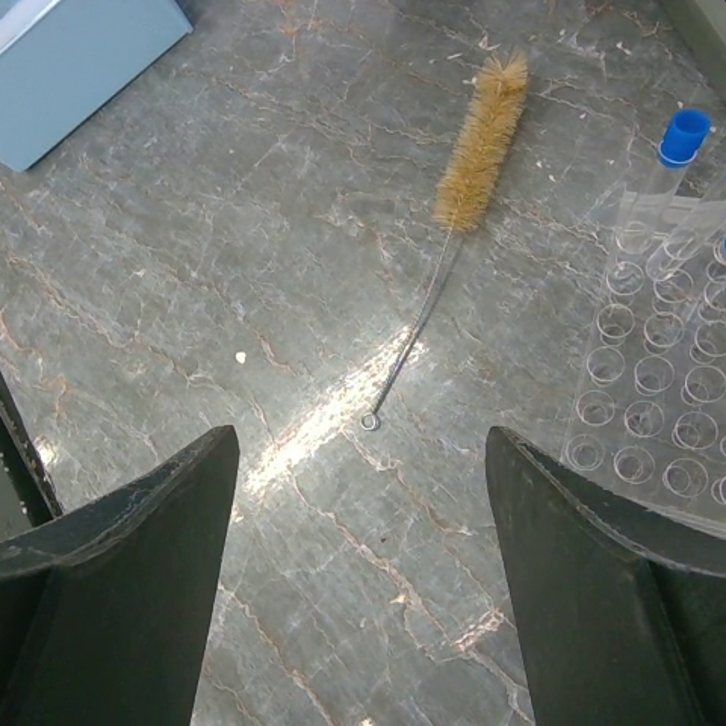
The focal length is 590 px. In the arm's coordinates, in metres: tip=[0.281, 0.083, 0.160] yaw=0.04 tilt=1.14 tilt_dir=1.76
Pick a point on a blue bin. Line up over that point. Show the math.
Blue bin: pixel (29, 91)
Going straight down, the gripper lands at: (456, 481)
Offset right in the picture: about -0.260 m
Offset up in the picture: about 0.254 m
Picture right, in the arm's axes = (cos(yaw), sin(yaw)) = (cos(0.04), sin(0.04)) = (0.999, 0.040)
Picture up, in the arm's axes = (-sin(yaw), cos(yaw)) = (-0.040, 0.999)
Move = offset right * picture right + offset up * picture up = -0.260 * (0.999, 0.040) + 0.254 * (-0.040, 0.999) = (-0.270, 0.243) m
Goal = tip + move = (0.281, 0.083) + (-0.270, 0.243) = (0.011, 0.326) m
Length of the move = sqrt((-0.270)^2 + 0.243^2) = 0.363 m
Already lined up (within 0.02 m)? 0.363 >= 0.02, so no
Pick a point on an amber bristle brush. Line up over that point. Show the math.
Amber bristle brush: pixel (466, 188)
Going straight down, the gripper lands at: (456, 481)
Offset right in the picture: about 0.015 m
Offset up in the picture: about 0.145 m
Picture right, in the arm's axes = (cos(yaw), sin(yaw)) = (cos(0.04), sin(0.04)) = (0.999, 0.040)
Picture up, in the arm's axes = (-sin(yaw), cos(yaw)) = (-0.040, 0.999)
Move = offset right * picture right + offset up * picture up = 0.015 * (0.999, 0.040) + 0.145 * (-0.040, 0.999) = (0.009, 0.145) m
Goal = tip + move = (0.281, 0.083) + (0.009, 0.145) = (0.290, 0.228) m
Length of the move = sqrt(0.009^2 + 0.145^2) = 0.145 m
Already lined up (within 0.02 m)? 0.145 >= 0.02, so no
